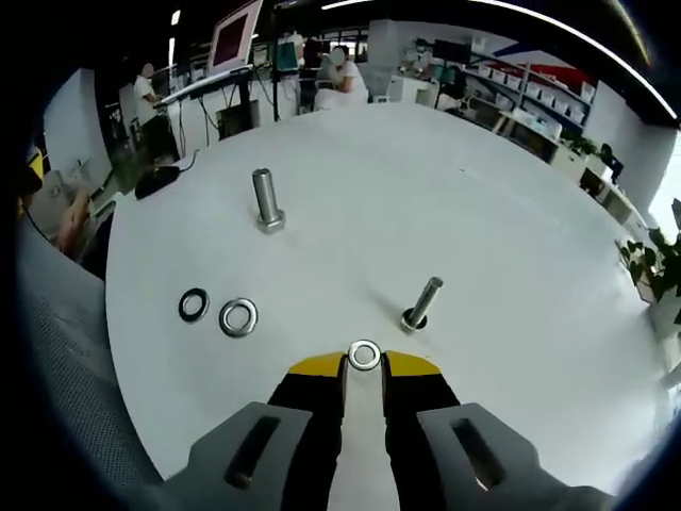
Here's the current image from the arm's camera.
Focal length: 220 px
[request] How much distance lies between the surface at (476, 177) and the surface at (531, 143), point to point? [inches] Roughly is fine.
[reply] 174
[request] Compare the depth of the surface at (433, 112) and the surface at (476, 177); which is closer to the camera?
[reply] surface at (476, 177)
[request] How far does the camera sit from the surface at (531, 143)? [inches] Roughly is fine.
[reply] 115
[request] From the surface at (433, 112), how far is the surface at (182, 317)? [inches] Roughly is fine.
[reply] 39
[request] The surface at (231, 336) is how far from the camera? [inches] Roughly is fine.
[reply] 6
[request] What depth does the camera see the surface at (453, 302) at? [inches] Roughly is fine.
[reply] 7
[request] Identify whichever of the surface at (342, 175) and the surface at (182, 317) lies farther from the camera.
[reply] surface at (342, 175)
